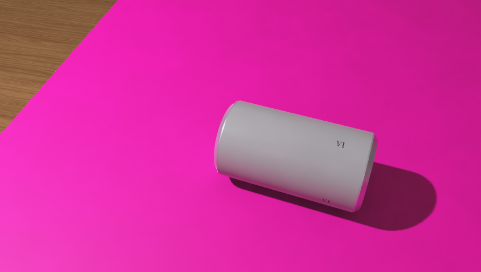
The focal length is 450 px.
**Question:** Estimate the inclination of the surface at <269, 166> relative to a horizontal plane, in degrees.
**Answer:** 68

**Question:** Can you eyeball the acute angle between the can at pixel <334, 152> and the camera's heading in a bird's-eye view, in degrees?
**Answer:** 70

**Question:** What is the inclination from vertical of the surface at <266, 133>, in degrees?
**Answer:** 65

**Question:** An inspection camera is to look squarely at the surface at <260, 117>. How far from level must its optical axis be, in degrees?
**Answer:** 88

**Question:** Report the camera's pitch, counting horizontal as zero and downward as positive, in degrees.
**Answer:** 45

